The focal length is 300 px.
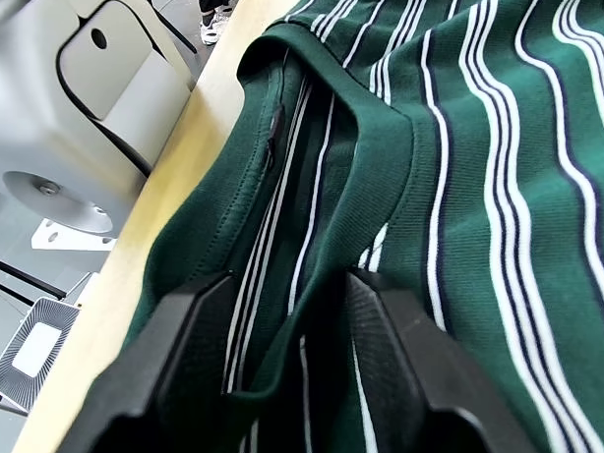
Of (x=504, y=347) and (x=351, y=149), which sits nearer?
(x=504, y=347)

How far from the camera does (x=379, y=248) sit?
0.306ft

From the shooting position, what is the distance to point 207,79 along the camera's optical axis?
0.599 ft

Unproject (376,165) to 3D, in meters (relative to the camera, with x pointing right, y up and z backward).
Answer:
(0.025, 0.020, -0.101)

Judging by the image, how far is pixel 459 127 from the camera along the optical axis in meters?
0.120

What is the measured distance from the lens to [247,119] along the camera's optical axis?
14.2 centimetres

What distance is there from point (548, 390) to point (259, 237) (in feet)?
0.315

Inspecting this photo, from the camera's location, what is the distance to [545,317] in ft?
0.228

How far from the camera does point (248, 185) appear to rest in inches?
4.82

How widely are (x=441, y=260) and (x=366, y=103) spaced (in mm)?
69

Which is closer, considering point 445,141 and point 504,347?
point 504,347

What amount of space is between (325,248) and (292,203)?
4.2cm

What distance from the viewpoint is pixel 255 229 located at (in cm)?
12.1

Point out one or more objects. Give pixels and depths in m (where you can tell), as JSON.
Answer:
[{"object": "ribbed collar", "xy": [379, 156], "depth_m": 0.101}, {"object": "metal stand", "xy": [45, 185]}]

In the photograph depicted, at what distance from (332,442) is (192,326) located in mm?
45

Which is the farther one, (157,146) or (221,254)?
(157,146)

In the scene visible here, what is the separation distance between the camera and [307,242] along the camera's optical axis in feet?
0.385

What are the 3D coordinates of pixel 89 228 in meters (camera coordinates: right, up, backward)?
(-0.126, -0.001, -0.176)
